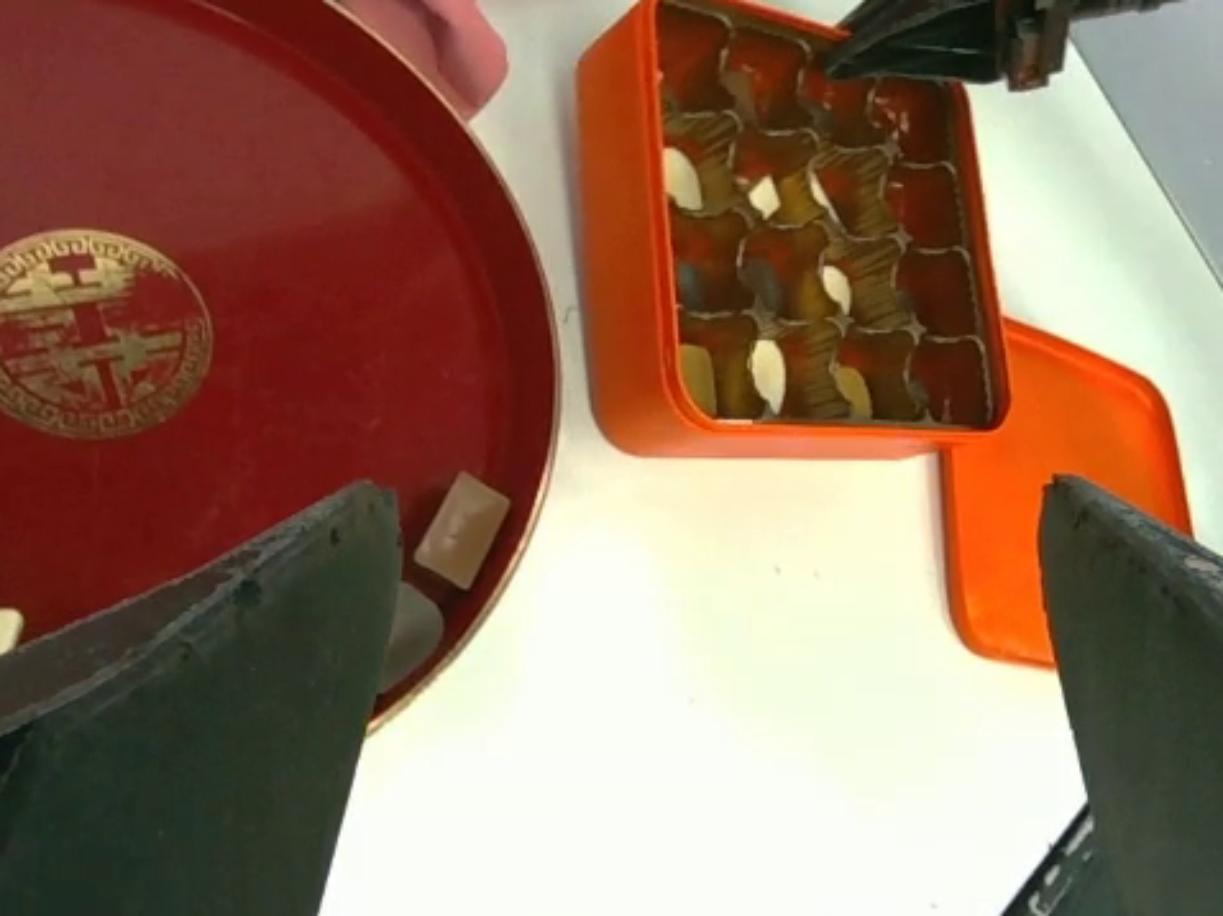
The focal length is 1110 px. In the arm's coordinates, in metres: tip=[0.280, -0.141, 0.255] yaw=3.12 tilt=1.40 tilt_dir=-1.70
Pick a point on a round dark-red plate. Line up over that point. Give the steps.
Round dark-red plate: pixel (83, 244)
Spot straight below the gripper: (296, 740)
Error right in the picture ≈ -0.092 m
Error up in the picture ≈ 0.143 m
Picture right, in the arm's axes = (cos(yaw), sin(yaw)) = (cos(3.12), sin(3.12)) = (-1.000, 0.022)
Picture up, in the arm's axes = (-sin(yaw), cos(yaw)) = (-0.022, -1.000)
Move = error right × picture right + error up × picture up = -0.092 × (-1.000, 0.022) + 0.143 × (-0.022, -1.000) = (0.089, -0.145) m
Target = tip + move = (0.280, -0.141) + (0.089, -0.145) = (0.369, -0.286) m
Distance to move = √(0.089² + (-0.145)²) = 0.170 m
Lined up already (within 0.02 m)? 0.170 ≥ 0.02, so no
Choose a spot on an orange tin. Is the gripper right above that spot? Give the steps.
Orange tin: pixel (789, 282)
Spot straight below the gripper: (296, 740)
Error right in the picture ≈ 0.170 m
Error up in the picture ≈ 0.203 m
Picture right, in the arm's axes = (cos(yaw), sin(yaw)) = (cos(3.12), sin(3.12)) = (-1.000, 0.022)
Picture up, in the arm's axes = (-sin(yaw), cos(yaw)) = (-0.022, -1.000)
Move = error right × picture right + error up × picture up = 0.170 × (-1.000, 0.022) + 0.203 × (-0.022, -1.000) = (-0.174, -0.199) m
Target = tip + move = (0.280, -0.141) + (-0.174, -0.199) = (0.106, -0.340) m
Distance to move = √((-0.174)² + (-0.199)²) = 0.264 m
Lined up (within 0.02 m)? 0.264 ≥ 0.02, so no
